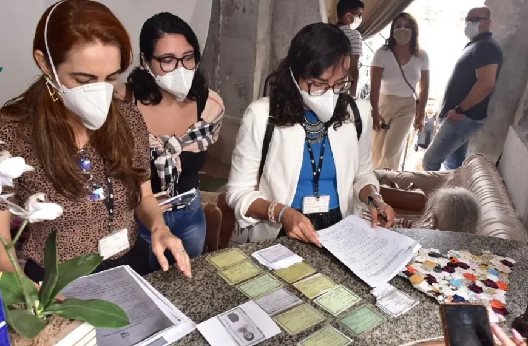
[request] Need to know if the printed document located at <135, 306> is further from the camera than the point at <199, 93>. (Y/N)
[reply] N
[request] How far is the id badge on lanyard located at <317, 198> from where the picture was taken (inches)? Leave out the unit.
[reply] 70.4
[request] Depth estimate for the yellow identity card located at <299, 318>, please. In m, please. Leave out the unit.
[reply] 1.323
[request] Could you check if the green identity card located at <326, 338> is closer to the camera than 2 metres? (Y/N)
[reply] Y
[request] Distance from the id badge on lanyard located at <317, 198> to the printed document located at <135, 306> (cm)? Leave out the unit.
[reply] 68.4
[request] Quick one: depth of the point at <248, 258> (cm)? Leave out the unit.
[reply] 153.3
